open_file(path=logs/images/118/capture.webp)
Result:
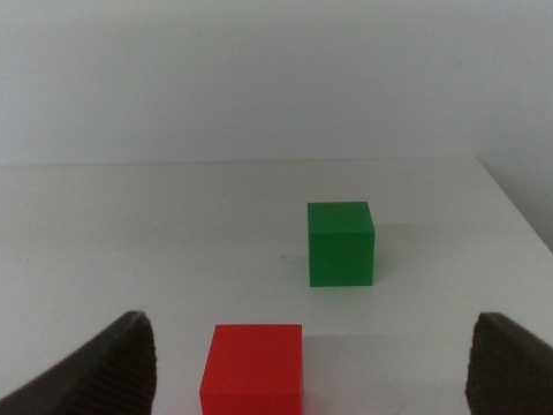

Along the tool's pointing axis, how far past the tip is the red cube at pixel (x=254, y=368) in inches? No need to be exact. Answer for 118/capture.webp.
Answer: 5 inches.
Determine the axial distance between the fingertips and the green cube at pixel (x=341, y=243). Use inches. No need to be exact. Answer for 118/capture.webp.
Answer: 10 inches.
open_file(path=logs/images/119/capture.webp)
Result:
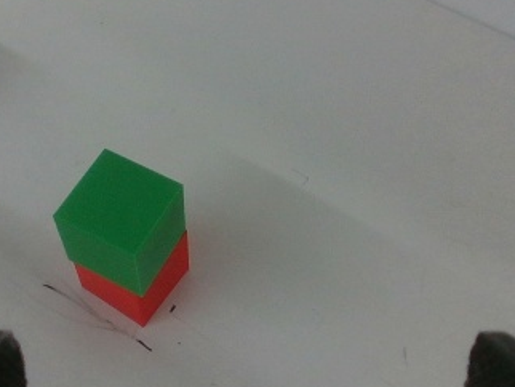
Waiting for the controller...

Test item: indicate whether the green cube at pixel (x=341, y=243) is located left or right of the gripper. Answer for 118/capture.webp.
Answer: Right.
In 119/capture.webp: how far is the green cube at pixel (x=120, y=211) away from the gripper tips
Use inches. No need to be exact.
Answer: 11 inches.
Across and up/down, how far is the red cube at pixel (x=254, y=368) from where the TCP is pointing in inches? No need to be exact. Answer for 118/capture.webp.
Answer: Left by 1 inch and down by 4 inches.
